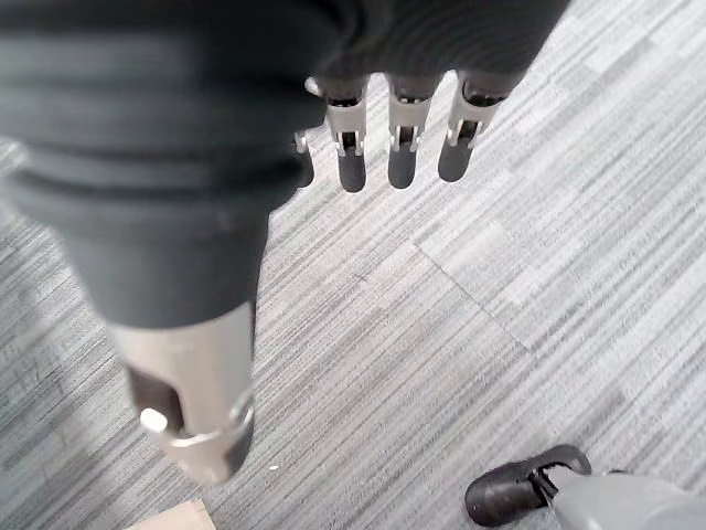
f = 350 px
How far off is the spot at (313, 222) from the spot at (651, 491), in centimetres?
Approximately 53.2 cm
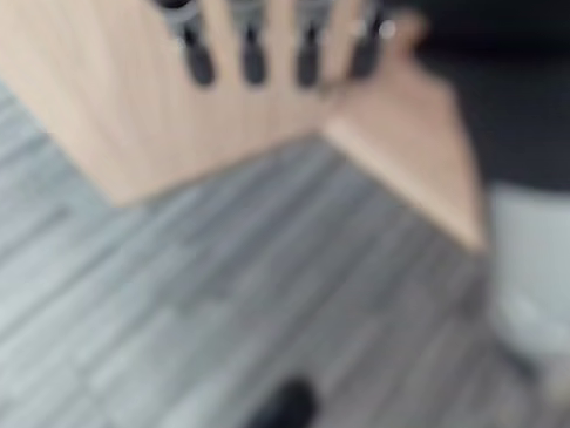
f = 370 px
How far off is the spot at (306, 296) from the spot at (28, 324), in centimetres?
Approximately 36.6 cm
